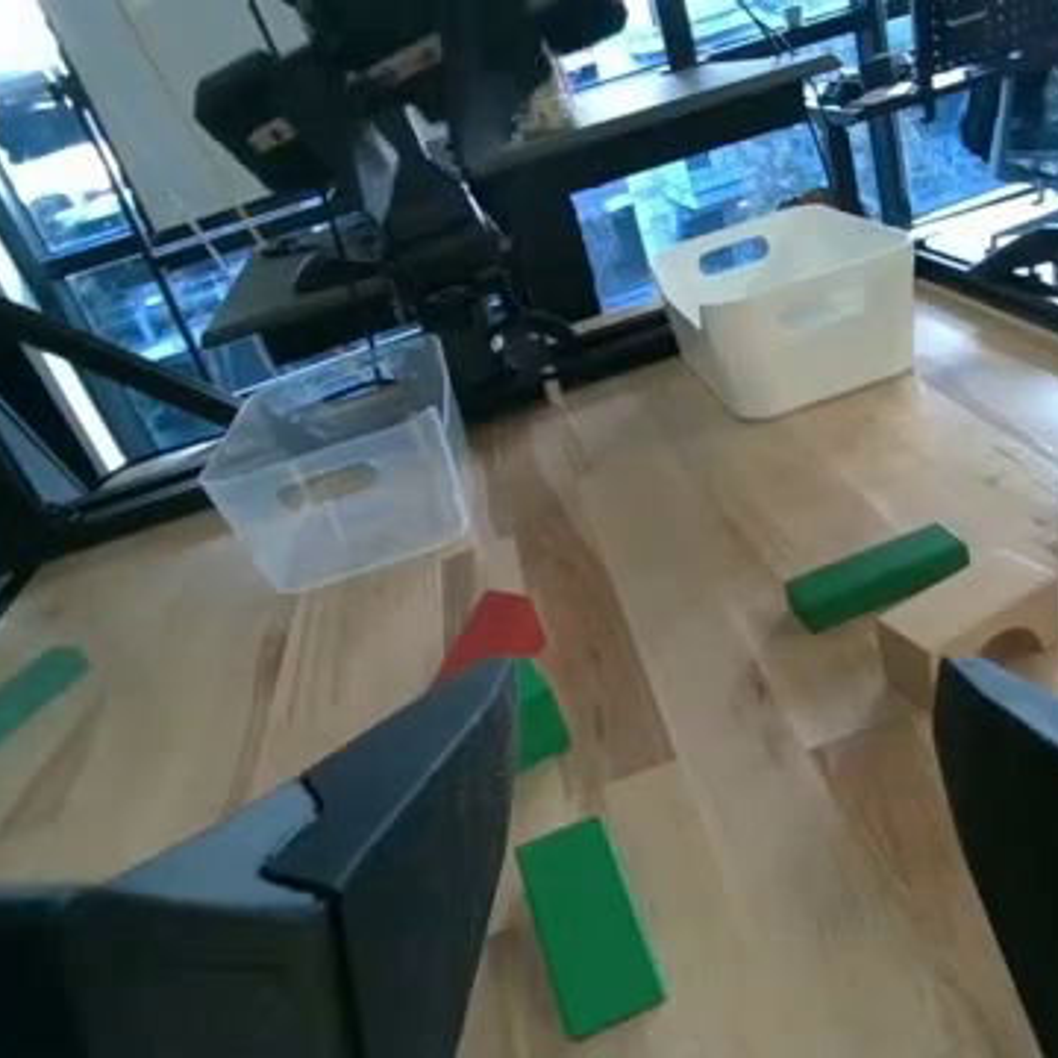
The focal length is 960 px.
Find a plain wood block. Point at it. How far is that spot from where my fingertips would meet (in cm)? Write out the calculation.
Where the fingertips would meet: pixel (740, 693), depth ≈ 10.9 cm
Plain wood block: pixel (997, 601), depth ≈ 34.1 cm
Ahead = object depth − fingertip depth = 34.1 − 10.9 = 23.2 cm
Right of the fingertips ≈ 11.4 cm
Down from the fingertips ≈ 0.7 cm
Total distance = √(ahead² + right² + down²) = √(23.2² + 11.4² + 0.7²) = 25.9 cm
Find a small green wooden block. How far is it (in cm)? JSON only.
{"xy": [51, 674], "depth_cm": 53.9}
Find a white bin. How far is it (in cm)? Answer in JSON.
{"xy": [789, 289], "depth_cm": 56.4}
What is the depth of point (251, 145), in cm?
43.2
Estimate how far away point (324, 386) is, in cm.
69.9
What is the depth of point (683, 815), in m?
0.33
